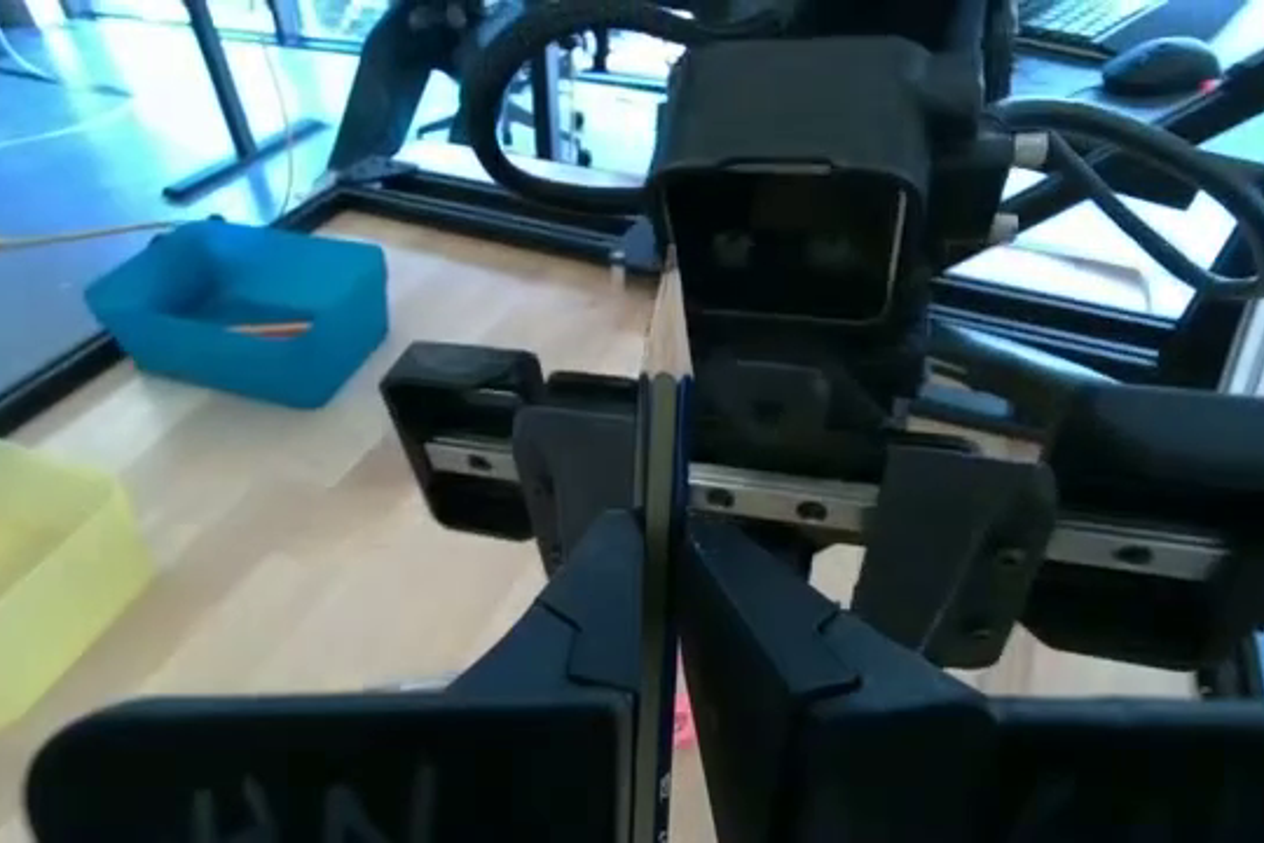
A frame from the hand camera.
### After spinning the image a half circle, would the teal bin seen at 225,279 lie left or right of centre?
right

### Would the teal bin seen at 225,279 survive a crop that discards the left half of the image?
no

